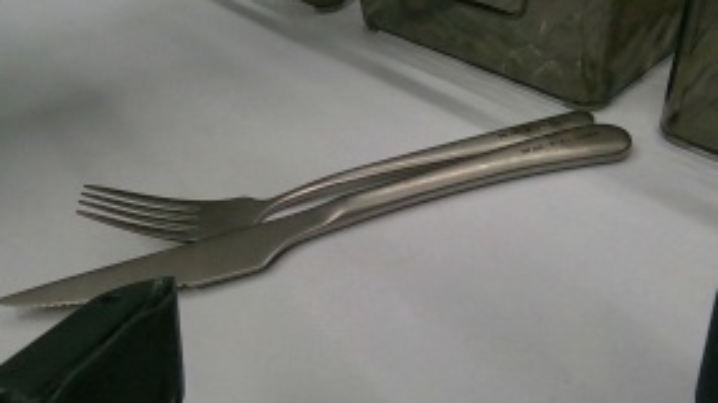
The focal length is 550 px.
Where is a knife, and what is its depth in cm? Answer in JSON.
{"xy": [234, 254], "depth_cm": 19.1}
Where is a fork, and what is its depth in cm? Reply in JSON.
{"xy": [183, 221], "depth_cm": 20.8}
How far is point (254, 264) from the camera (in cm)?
18.6
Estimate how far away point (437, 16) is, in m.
0.25
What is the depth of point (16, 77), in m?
0.34
